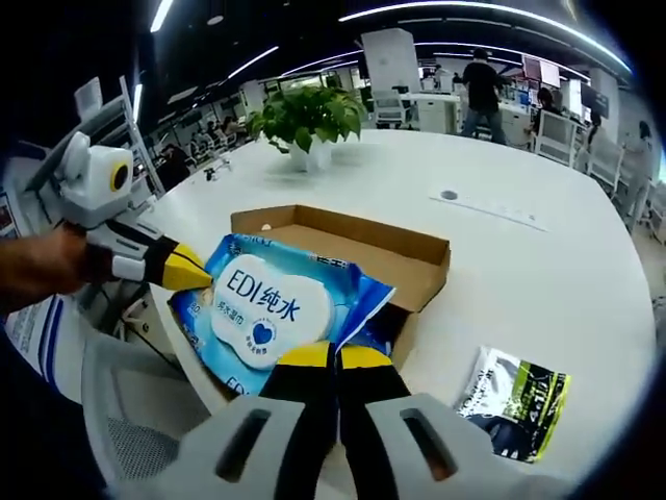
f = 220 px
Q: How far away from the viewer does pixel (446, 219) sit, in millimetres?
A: 393
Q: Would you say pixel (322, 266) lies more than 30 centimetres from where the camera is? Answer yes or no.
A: No
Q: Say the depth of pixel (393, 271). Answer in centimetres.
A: 26.9
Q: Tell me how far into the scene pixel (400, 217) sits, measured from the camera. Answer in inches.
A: 16.8
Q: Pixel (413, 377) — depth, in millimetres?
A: 204
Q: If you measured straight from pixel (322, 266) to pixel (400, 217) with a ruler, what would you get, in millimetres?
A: 323
